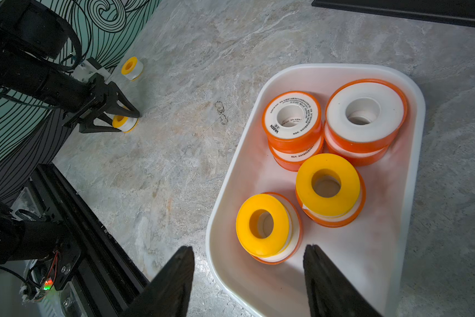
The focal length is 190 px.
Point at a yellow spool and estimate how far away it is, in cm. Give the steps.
Position in the image: (322, 165)
Endpoints: (307, 207), (349, 162)
Size in pixels = sqrt((349 - 307)**2 + (207 - 162)**2) = 62 px
Physical size ~ 5.7 cm
Depth = focal length * physical size / size in pixels = 190 * 5.7 / 62 = 17.5 cm
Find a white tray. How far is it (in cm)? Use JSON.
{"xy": [365, 246], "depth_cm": 18.9}
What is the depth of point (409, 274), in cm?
17.2
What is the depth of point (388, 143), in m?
0.183
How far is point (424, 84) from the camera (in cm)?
22.7
